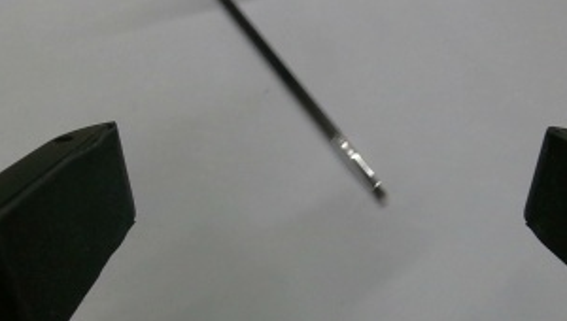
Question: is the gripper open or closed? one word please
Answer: open

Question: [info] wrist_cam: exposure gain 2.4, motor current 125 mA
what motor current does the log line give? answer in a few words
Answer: 125 mA

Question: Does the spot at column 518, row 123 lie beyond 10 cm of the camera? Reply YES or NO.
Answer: YES

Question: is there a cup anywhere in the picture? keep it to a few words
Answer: no, there's no cup

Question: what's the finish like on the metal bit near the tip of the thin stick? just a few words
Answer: shiny and silvery

